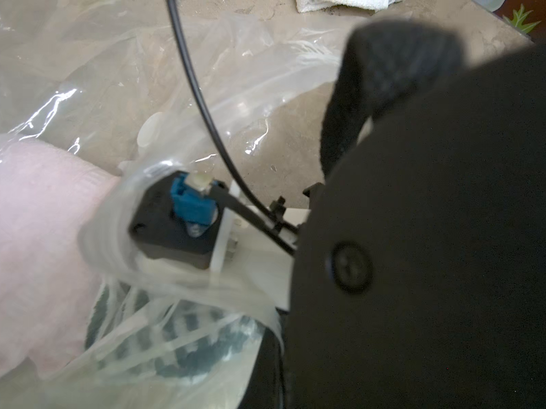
Query: Is the surface at (319, 18) at less than 700 millimetres from the camera?
[A] Yes [B] No
Result: A
Query: Is the surface at (74, 23) at less than 800 millimetres from the camera?
[A] No [B] Yes
Result: B
Query: Is the surface at (102, 119) at less than 200 millimetres from the camera?
[A] No [B] Yes
Result: A
Query: Is the surface at (142, 154) at less than 130 millimetres from the camera?
[A] Yes [B] No
Result: B
Query: Is the surface at (286, 23) at less than 500 millimetres from the camera?
[A] Yes [B] No
Result: A
Query: Is the surface at (10, 134) at less than 200 millimetres from the camera?
[A] No [B] Yes
Result: A
Query: Less than 200 millimetres from the camera: is that where the surface at (31, 98) is?
[A] No [B] Yes
Result: A
Query: Judging from the image, how far is the surface at (74, 23) from the surface at (286, 23)?
[A] 141 millimetres [B] 624 millimetres [C] 297 millimetres
Result: C
